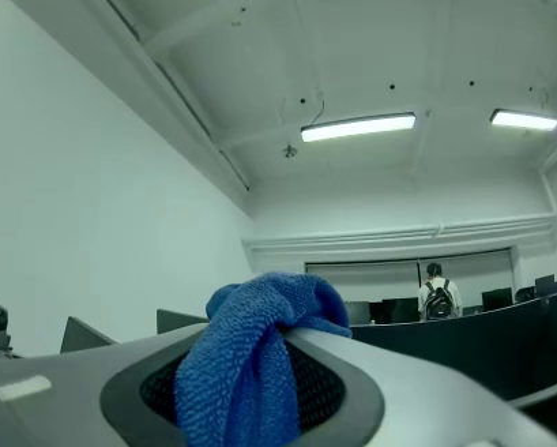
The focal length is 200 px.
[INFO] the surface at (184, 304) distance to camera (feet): 5.5
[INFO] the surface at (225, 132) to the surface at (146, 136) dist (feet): 4.6
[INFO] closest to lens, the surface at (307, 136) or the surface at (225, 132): surface at (307, 136)
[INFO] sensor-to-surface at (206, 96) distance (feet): 7.3
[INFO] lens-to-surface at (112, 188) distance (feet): 3.7
